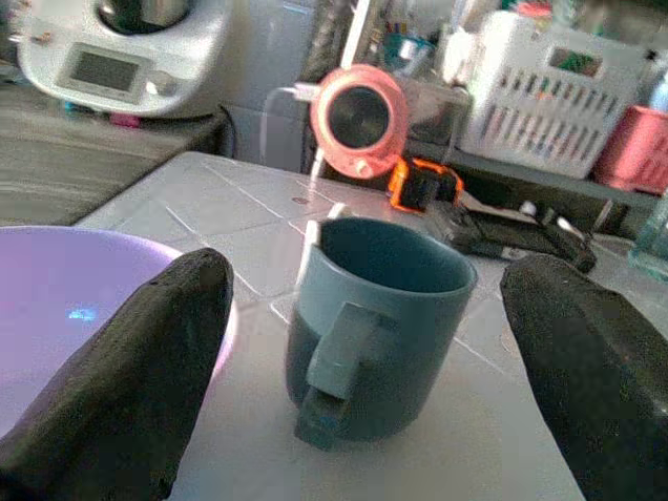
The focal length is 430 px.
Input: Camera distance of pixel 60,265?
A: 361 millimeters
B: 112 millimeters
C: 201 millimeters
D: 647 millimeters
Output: C
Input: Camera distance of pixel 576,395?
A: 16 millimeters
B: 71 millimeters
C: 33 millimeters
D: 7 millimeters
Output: B
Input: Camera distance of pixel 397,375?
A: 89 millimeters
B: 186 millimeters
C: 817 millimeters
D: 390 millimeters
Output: B
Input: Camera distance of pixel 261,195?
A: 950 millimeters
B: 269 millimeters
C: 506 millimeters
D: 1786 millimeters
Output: C
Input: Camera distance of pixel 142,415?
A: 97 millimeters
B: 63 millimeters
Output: B
